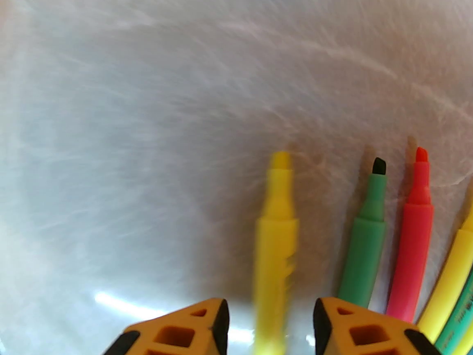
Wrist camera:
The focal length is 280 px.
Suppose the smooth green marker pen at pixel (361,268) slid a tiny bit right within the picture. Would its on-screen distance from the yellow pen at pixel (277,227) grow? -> yes
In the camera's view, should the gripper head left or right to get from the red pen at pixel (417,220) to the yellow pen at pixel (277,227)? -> left
